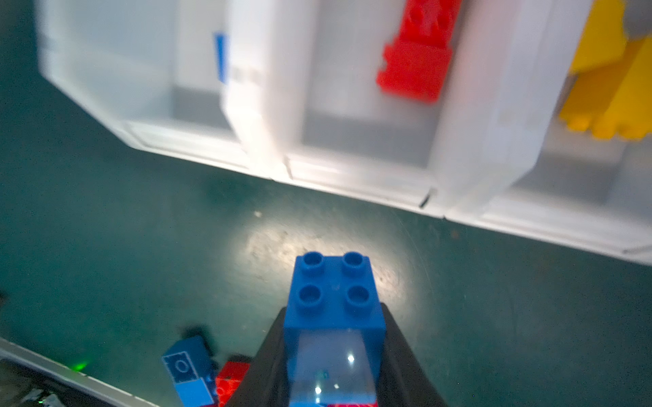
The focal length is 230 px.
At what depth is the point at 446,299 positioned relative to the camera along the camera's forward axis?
193 mm

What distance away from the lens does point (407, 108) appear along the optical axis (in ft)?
0.56

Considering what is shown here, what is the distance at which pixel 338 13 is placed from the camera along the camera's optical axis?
0.549ft

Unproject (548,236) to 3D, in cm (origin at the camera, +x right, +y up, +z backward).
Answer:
(13.7, -2.7, -14.1)

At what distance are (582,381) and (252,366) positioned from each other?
0.913 feet

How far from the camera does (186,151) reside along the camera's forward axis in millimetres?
167

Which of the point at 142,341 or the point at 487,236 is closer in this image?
the point at 487,236

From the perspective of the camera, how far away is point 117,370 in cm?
27.6

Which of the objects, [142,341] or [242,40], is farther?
[142,341]

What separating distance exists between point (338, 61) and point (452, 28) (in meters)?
0.08

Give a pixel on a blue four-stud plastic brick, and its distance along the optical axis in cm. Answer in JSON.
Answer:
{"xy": [331, 282], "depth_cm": 8.2}

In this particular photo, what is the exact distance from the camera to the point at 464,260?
18.5 cm

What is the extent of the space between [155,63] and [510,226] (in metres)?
0.27

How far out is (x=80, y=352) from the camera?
28.1cm

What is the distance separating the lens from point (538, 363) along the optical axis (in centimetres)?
19.0

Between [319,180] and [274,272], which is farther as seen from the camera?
[274,272]

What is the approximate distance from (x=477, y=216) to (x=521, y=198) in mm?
25

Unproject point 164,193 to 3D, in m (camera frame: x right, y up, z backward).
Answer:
(-0.157, -0.003, -0.221)
